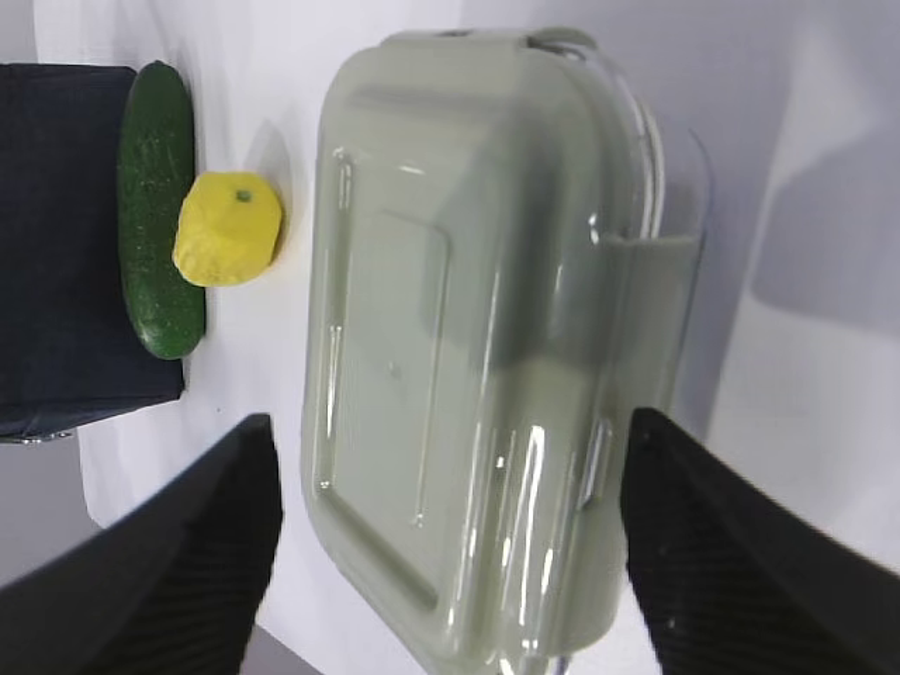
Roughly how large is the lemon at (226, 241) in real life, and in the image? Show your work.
Real span ~ 5.4 cm
Edges: (219, 285), (238, 174)
Span in pixels = sqrt((238 - 219)**2 + (285 - 174)**2) = 113 px
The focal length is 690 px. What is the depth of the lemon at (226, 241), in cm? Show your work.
Distance from the camera = focal length * real span / span in pixels = 690 * 5.4 / 113 = 33.0 cm
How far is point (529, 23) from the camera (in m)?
0.194
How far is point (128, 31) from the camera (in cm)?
49.5
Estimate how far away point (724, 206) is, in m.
0.154
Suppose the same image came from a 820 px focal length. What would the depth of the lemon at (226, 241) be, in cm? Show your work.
Distance from the camera = focal length * real span / span in pixels = 820 * 5.4 / 113 = 39.2 cm
